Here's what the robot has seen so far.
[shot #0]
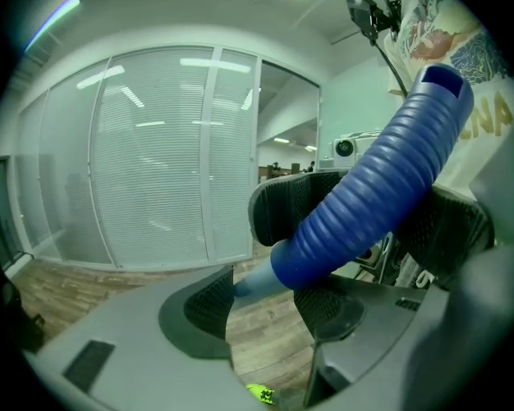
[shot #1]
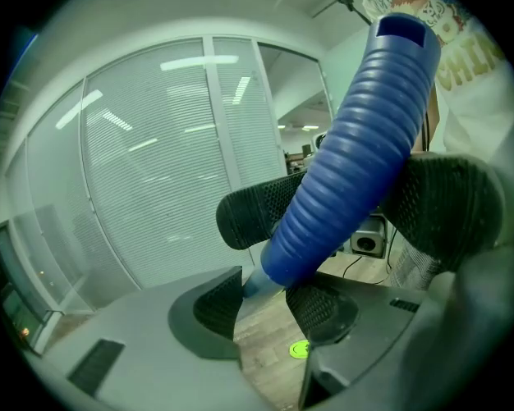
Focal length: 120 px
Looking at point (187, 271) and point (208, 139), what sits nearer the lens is point (208, 139).
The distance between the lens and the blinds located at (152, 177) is 77.5 cm.
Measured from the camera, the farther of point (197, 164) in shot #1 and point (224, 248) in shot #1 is point (224, 248) in shot #1.
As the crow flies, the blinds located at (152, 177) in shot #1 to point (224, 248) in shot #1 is 85.0 cm.
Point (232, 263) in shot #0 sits 145.8 cm from the camera.
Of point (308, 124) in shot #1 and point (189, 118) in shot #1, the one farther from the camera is point (308, 124) in shot #1.
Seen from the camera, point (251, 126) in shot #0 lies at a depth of 116.2 cm.
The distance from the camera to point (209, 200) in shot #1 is 97.3 cm.
